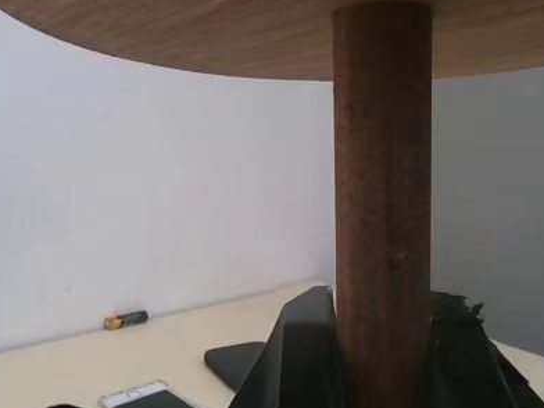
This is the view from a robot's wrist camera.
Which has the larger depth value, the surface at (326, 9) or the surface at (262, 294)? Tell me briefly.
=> The surface at (262, 294).
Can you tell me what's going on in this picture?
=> A dark brown wooden post under a rounded wooden board stands between black gripper fingers, with a battery, a white phone and a dark flat object on a pale surface near a white wall.
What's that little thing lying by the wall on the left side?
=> It's a battery with a copper-coloured end and a black body.
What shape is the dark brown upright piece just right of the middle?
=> A long cylinder
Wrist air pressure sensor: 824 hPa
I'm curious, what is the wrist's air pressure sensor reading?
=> The wrist air pressure sensor reads 824 hPa.
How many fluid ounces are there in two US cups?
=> There are 16 US fluid ounces in two US cups.
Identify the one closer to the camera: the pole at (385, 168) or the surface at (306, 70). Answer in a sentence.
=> The pole at (385, 168) is closest.
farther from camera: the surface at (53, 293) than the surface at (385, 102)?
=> Yes.
